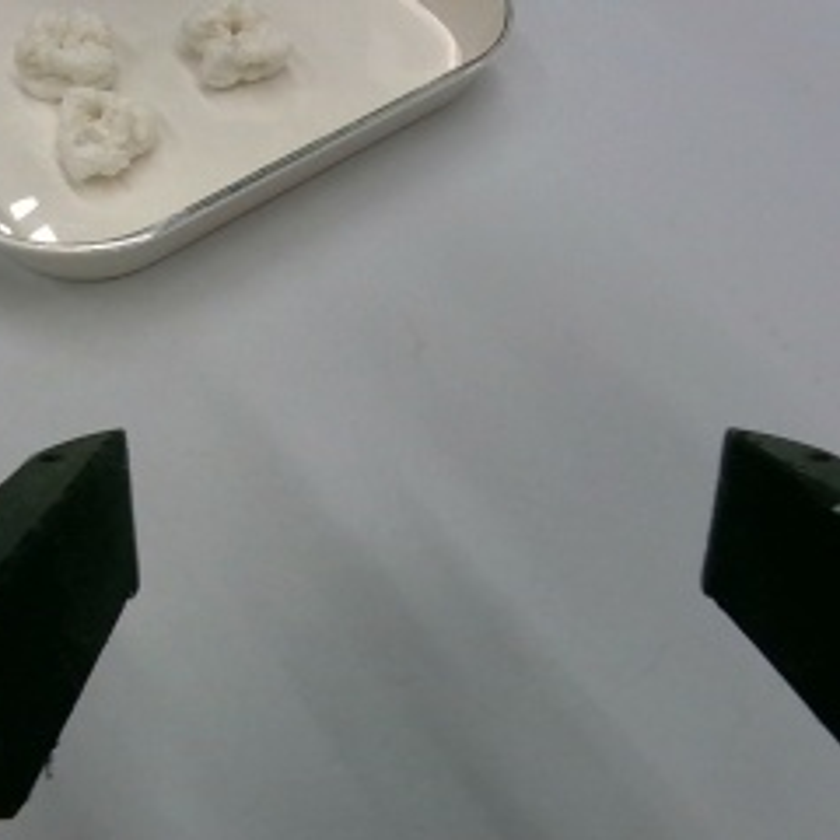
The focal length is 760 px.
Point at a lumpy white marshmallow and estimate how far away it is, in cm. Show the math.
Location: (61, 47)
Edge pixels: (15, 56), (113, 56)
Size in the image = 113 - 15 = 98 px
Physical size ~ 2.2 cm
Distance from the camera = focal length * physical size / size in the image = 760 * 2.2 / 98 = 17.1 cm
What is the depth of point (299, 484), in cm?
14.6
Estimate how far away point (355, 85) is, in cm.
19.4
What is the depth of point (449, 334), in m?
0.17
